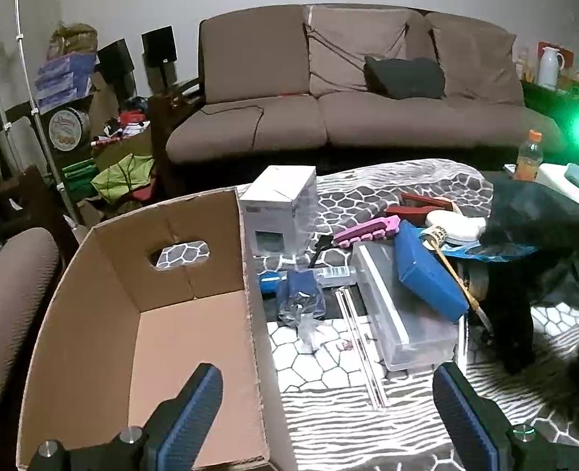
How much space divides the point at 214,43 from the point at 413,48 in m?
1.029

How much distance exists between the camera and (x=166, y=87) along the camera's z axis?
1.658 meters

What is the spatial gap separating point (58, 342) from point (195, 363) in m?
0.166

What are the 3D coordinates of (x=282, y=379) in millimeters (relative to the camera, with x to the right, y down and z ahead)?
(-9, 152, 318)

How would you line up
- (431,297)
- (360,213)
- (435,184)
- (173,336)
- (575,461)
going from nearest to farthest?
(575,461) < (431,297) < (173,336) < (360,213) < (435,184)

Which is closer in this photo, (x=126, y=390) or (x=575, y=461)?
(x=575, y=461)

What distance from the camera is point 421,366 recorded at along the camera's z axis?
30.7 centimetres

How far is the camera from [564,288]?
0.330 meters

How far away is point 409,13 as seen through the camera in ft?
4.402

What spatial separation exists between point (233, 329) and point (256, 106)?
112.4cm

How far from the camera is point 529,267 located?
0.342 m

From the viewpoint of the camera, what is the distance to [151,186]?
1.348m

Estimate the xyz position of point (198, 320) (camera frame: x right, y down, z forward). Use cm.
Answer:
(-11.9, 10.7, 39.8)

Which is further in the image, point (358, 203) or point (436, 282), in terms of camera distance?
point (358, 203)

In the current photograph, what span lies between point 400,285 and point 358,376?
0.369 ft

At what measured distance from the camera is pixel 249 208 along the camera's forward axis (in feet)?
1.456

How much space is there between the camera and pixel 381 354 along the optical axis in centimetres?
32.8

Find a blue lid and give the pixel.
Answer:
[429,273]
